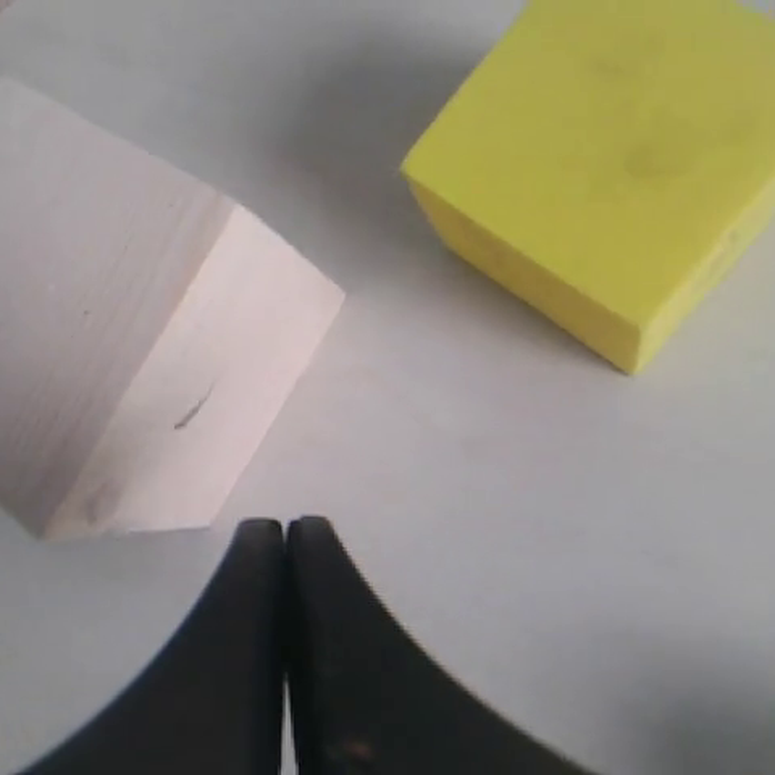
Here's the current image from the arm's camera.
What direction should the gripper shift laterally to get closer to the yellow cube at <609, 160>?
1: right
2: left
1
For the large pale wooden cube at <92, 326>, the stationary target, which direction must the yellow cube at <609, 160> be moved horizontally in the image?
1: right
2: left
2
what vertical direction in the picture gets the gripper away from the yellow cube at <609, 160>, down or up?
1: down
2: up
1
